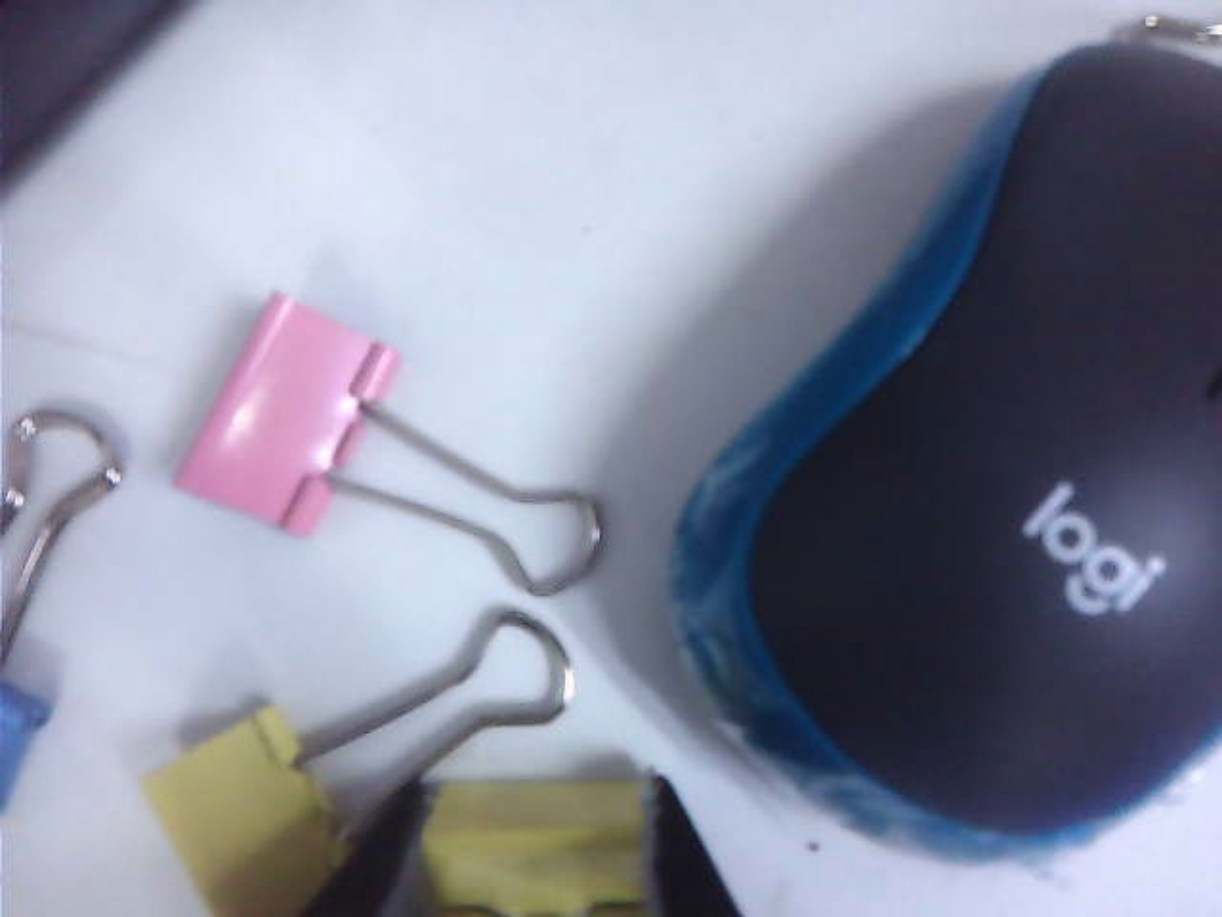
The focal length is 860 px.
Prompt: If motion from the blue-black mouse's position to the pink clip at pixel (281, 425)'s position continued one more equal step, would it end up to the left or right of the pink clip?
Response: left

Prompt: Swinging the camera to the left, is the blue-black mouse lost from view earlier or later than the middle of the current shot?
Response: earlier

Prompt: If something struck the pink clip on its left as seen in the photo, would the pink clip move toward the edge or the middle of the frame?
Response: the middle

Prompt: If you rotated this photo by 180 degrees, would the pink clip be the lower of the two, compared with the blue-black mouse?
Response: yes

